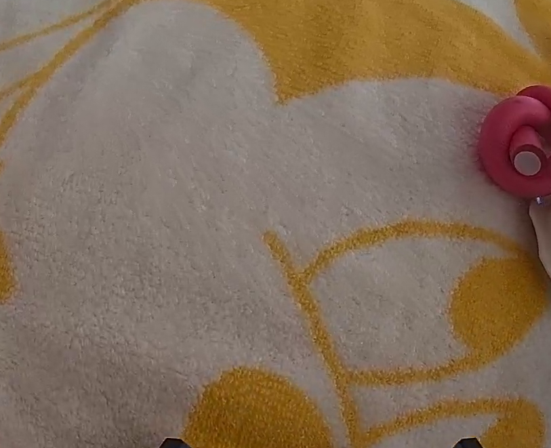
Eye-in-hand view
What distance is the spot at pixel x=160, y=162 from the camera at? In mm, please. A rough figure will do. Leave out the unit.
145
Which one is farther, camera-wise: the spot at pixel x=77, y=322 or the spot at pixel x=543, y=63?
spot at pixel x=543, y=63
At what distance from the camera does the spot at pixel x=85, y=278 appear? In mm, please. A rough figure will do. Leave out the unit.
129
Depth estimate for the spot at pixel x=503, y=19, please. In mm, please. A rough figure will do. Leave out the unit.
206
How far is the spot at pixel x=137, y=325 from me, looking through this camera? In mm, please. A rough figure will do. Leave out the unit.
126
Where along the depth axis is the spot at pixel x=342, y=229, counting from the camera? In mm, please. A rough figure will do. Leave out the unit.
147
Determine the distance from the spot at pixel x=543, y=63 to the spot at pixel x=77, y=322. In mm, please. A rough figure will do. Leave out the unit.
267
